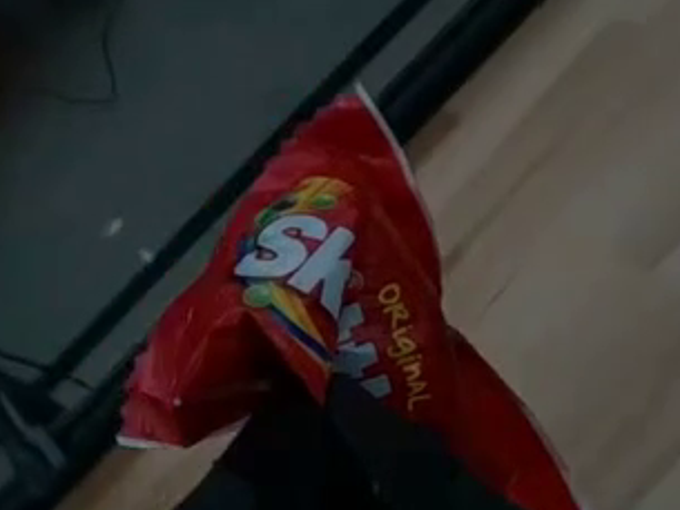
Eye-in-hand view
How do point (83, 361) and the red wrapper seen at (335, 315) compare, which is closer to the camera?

the red wrapper seen at (335, 315)

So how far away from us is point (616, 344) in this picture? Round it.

approximately 27 centimetres

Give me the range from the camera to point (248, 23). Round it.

approximately 207 centimetres

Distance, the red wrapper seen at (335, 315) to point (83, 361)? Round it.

approximately 162 centimetres

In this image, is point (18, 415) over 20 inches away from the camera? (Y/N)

N

